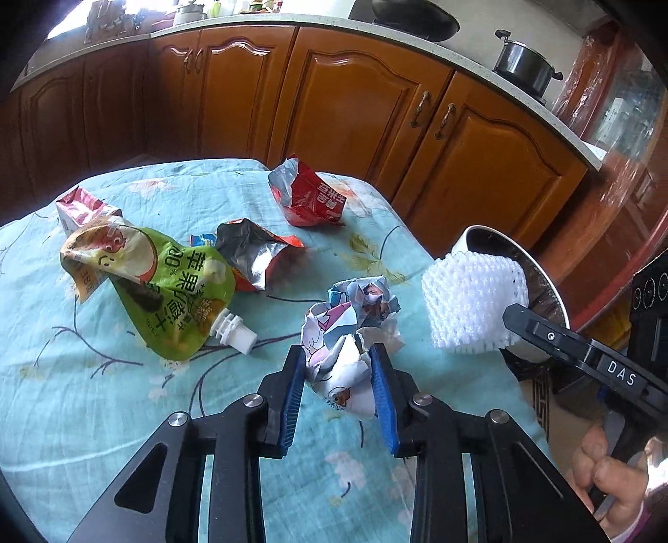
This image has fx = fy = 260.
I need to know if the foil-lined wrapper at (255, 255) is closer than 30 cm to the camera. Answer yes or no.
Yes
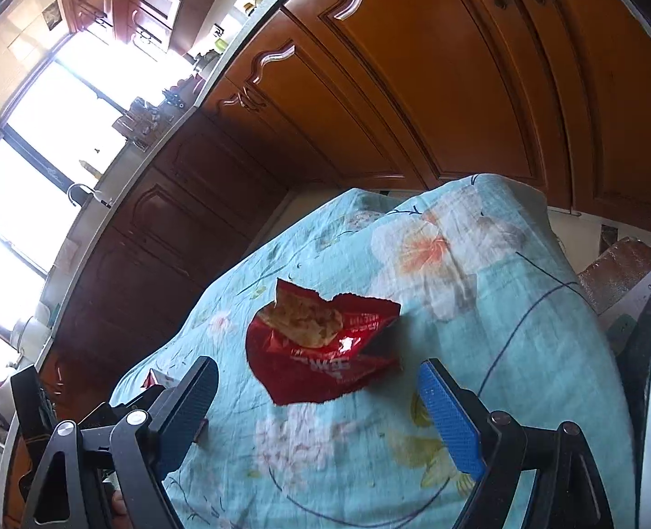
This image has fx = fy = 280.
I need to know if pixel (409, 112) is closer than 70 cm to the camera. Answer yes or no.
Yes
